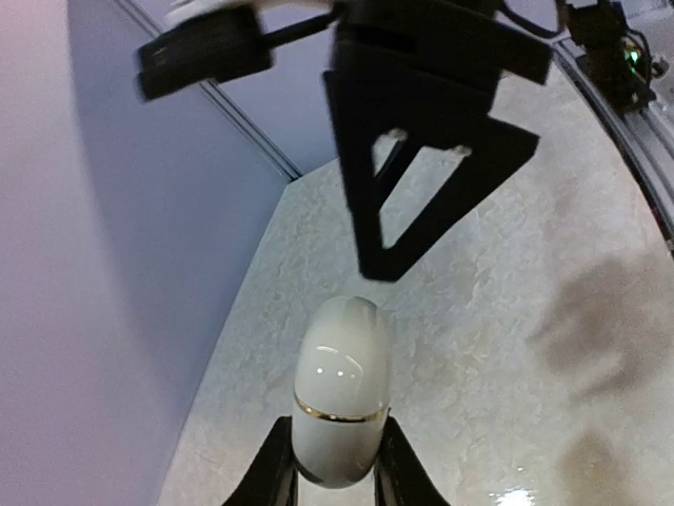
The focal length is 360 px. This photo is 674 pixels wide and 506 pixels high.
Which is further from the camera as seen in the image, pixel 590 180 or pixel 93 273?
pixel 93 273

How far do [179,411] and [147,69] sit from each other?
0.622 meters

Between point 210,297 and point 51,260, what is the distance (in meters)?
0.323

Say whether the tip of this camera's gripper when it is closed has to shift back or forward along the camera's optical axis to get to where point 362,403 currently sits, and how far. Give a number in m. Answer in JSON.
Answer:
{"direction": "back", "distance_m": 0.023}

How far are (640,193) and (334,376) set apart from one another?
1.301ft

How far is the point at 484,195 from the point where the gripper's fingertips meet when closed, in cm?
8.7

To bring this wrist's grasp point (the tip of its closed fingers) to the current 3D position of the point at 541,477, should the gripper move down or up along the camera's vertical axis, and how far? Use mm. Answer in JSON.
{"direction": "down", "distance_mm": 123}

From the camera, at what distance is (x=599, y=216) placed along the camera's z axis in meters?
0.306

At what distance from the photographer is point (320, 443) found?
0.069m

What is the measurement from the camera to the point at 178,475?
46.2cm

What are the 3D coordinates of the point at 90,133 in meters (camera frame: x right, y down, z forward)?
(-0.468, -0.219, 0.556)

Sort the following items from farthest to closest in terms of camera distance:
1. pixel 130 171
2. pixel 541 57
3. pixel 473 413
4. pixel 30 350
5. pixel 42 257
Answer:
pixel 130 171 → pixel 42 257 → pixel 30 350 → pixel 473 413 → pixel 541 57

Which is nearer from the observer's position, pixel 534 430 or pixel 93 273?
pixel 534 430

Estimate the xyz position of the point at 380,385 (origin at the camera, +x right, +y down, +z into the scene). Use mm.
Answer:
(10, 30, 74)

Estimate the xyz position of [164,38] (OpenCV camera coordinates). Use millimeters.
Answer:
(-59, -73, 102)

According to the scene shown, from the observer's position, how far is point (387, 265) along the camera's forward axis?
132mm

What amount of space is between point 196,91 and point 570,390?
93.1cm

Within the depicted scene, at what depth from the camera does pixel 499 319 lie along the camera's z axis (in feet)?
1.060

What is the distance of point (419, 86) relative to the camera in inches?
3.36

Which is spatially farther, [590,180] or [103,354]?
[103,354]

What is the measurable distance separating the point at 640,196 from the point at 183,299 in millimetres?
728

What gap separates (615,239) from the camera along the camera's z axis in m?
0.279

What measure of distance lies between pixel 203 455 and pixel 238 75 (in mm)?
540

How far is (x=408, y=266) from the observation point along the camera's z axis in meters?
0.132

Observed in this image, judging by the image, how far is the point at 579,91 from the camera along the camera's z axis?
16.94 inches

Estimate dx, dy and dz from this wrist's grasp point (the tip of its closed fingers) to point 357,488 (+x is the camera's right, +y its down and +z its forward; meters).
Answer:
(0.023, 0.183, 0.204)

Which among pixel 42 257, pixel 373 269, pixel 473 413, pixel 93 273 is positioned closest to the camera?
pixel 373 269
